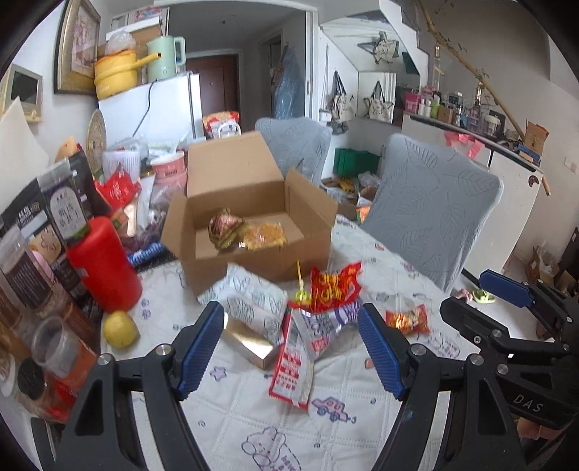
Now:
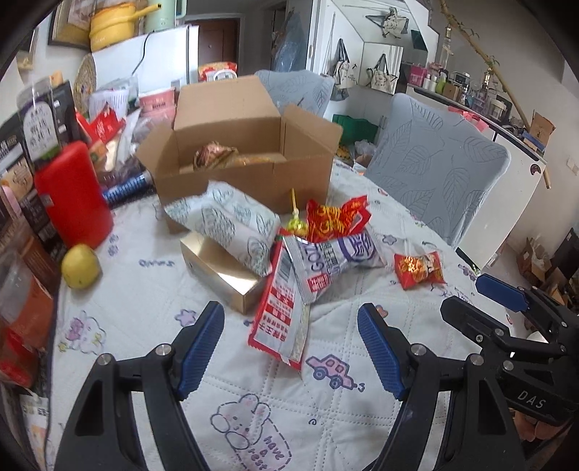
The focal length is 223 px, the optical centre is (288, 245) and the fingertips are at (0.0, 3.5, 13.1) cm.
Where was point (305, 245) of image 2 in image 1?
[309, 317]
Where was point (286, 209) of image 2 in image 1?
[293, 276]
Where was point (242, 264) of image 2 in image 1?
[260, 335]
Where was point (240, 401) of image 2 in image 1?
[263, 432]
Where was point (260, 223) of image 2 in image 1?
[272, 304]
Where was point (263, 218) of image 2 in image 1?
[274, 298]
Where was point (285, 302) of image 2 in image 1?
[294, 362]
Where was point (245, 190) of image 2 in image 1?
[258, 271]
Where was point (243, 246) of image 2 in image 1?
[260, 324]
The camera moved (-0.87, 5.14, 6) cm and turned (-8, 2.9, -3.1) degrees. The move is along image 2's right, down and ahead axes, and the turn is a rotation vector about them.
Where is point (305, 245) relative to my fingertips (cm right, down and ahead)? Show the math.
In image 1: (309, 317)
Lens distortion: too large to triangulate
Depth ≈ 21.2 cm
Right of the camera = (x − centre x) × depth ÷ focal length = (305 − 288) × 21.2 ÷ 223 = 1.6 cm
Down from the camera = (y − centre y) × depth ÷ focal length = (245 − 245) × 21.2 ÷ 223 = 0.0 cm
Offset = (right, down, depth) − fingertips = (1.6, 0.0, 21.2) − (0.0, 3.5, 13.1) = (1.6, -3.5, 8.1) cm
Is that point where the fingertips would close? no
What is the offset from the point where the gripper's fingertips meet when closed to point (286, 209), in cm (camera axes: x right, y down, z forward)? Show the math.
In image 1: (293, 276)
Lens distortion: small
With the camera's turn undone = (293, 276) rotated by (8, -2.9, 3.1) degrees = (281, 245)
Disparity in y = 245 − 209 = 36 px
Pixels from centre = 245 − 245 = 0 px
Depth = (focal length × move down − pixels from centre × move ahead) ÷ disparity = (223 × 5.14 − 0 × 6) ÷ 36 = (1146.22 − 0) ÷ 36 = 1146.22 ÷ 36 = 31.8 cm
Right of the camera = (x − centre x) × depth ÷ focal length = (286 − 288) × 31.8 ÷ 223 = -0.3 cm
Down from the camera = (y − centre y) × depth ÷ focal length = (209 − 245) × 31.8 ÷ 223 = -5.1 cm
Offset = (right, down, depth) − fingertips = (-0.3, -5.1, 31.8) − (0.0, 3.5, 13.1) = (-0.3, -8.6, 18.7) cm
Is that point where the fingertips would close? no
